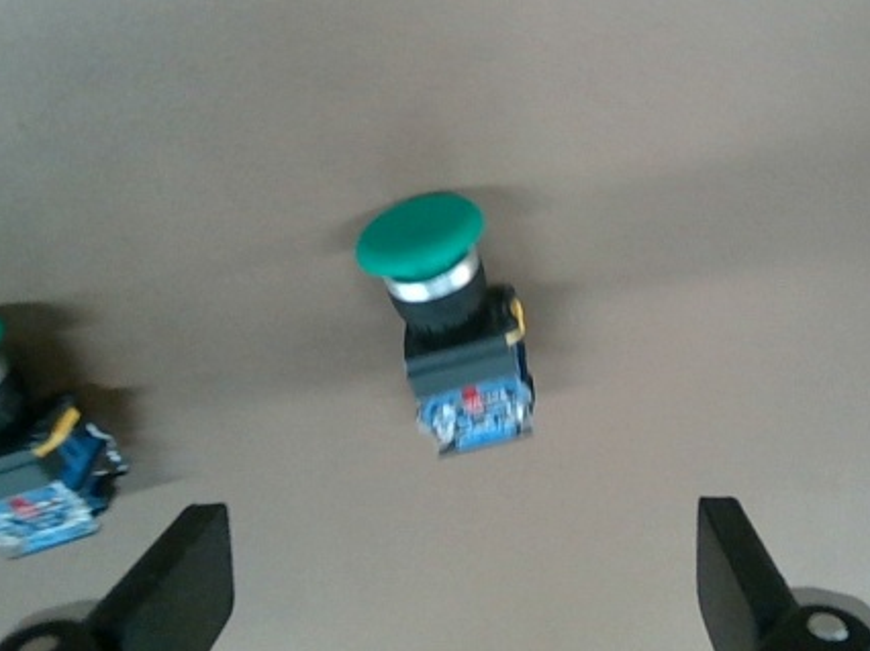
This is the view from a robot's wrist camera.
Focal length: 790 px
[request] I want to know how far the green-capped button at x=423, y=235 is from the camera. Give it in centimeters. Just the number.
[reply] 22.7
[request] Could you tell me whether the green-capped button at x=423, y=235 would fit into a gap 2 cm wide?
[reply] nope
